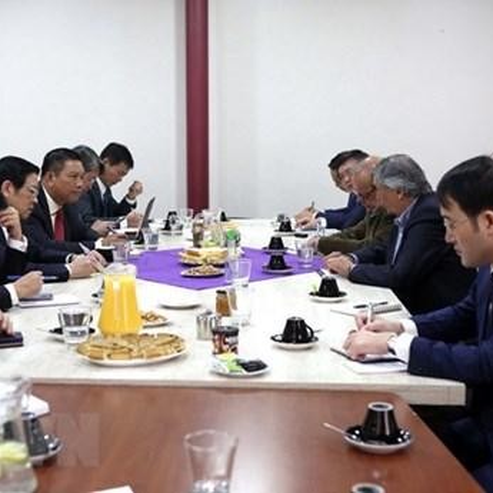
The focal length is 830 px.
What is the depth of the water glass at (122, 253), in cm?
363.3
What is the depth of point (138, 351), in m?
2.17
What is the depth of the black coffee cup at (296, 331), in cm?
233.0
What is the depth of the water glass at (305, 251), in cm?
391.0
